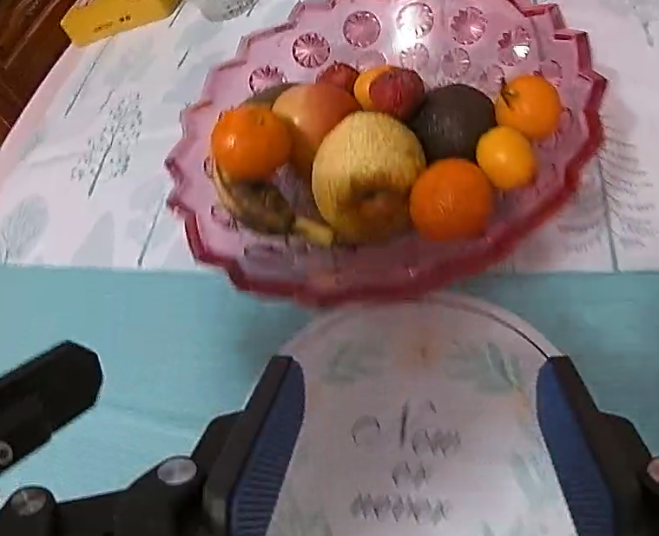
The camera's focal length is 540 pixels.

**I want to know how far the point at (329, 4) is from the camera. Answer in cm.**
Maybe 37.9 centimetres.

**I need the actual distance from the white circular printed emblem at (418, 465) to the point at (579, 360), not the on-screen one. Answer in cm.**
Close to 10.2 centimetres.

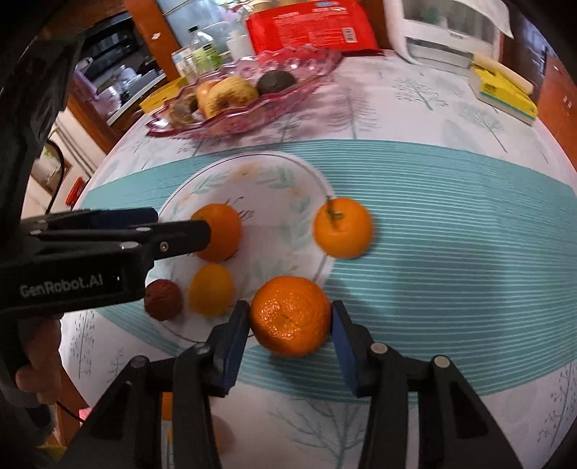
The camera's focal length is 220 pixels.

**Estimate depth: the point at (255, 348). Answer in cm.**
It's about 13.3 centimetres away.

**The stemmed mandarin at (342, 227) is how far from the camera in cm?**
12.2 centimetres from the camera.

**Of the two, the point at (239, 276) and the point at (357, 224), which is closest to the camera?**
The point at (357, 224) is closer to the camera.

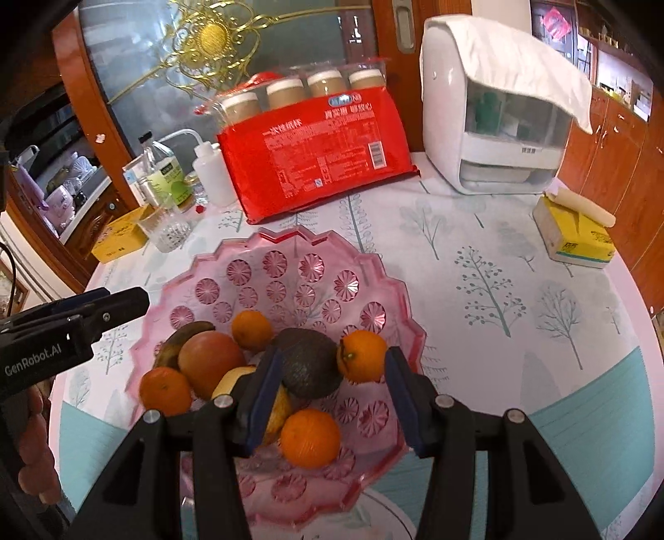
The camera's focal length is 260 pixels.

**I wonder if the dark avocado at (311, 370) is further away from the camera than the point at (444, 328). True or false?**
false

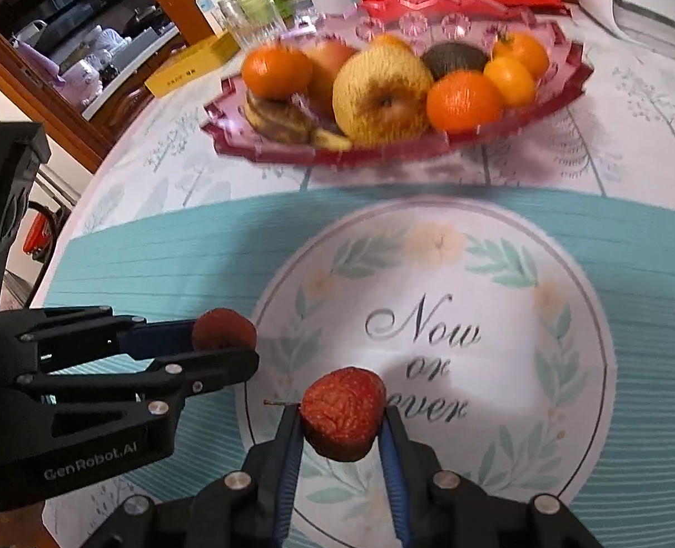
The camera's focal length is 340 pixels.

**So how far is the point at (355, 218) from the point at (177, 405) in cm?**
The distance is about 15.1 centimetres.

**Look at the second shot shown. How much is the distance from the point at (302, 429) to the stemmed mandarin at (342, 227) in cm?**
That's roughly 12.7 centimetres.

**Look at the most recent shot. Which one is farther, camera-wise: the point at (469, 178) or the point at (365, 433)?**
The point at (469, 178) is further.

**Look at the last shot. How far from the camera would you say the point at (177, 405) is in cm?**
Maybe 10.6 centimetres.

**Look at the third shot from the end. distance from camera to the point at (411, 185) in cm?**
That's 16.1 centimetres.

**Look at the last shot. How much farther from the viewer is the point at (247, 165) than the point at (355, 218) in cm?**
7.3 centimetres farther.

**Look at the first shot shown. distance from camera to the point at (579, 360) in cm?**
25.8 centimetres or so.

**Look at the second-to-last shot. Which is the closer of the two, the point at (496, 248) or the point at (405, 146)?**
The point at (496, 248) is closer to the camera.

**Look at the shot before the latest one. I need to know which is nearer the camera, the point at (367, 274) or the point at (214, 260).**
Looks like the point at (367, 274).

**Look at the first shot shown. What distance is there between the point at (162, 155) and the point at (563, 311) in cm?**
Around 35.5 centimetres, point to point.

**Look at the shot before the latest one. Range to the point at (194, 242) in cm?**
39.0 centimetres.

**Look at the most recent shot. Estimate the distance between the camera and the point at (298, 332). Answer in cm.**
I'd estimate 18.6 centimetres.

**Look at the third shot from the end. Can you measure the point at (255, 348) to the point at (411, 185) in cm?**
Around 17.6 centimetres, point to point.

